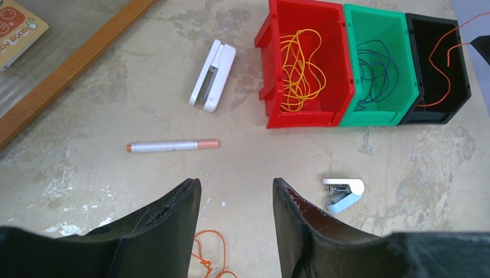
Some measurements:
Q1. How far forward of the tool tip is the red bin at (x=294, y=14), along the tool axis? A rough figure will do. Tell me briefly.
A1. 30cm.

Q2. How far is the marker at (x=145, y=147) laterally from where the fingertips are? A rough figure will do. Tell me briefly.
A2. From here, 13cm to the left.

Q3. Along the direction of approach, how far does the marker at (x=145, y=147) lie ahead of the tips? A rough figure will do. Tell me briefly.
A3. About 14cm.

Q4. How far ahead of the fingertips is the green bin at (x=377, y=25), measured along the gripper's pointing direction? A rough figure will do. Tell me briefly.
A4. Estimated 34cm.

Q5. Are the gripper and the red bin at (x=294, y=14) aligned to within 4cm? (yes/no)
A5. no

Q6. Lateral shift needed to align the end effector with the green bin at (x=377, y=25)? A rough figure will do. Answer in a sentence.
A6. That's 22cm to the right.

